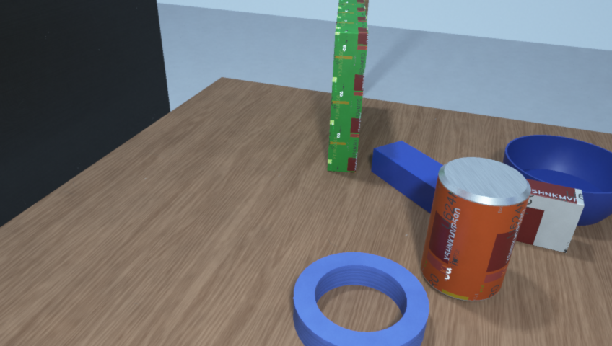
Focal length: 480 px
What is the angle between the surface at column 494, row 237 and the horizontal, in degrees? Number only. 90
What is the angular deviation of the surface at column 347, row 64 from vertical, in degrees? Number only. 0
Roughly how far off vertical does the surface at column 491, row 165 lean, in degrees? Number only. 90
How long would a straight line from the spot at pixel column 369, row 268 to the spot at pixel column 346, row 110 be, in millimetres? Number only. 216
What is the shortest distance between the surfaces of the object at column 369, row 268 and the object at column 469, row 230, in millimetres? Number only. 22
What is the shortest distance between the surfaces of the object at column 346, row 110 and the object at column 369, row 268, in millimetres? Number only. 186
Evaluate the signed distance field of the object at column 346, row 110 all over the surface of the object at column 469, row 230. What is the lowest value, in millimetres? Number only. 168
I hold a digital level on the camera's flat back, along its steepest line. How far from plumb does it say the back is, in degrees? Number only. 31
